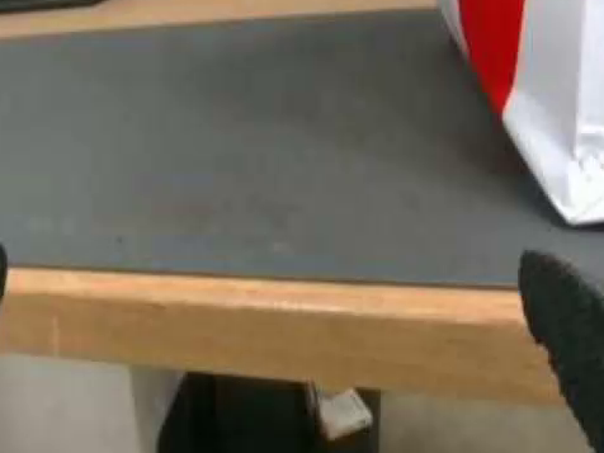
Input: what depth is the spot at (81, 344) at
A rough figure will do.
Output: That's 26 centimeters.
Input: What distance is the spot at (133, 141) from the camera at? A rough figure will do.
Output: 37 centimeters or so.
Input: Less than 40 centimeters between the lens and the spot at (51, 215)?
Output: Yes.
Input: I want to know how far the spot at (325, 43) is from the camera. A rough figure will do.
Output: Close to 51 centimeters.
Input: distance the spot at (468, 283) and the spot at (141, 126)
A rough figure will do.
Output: I'd say 23 centimeters.
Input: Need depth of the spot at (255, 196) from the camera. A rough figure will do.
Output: About 30 centimeters from the camera.
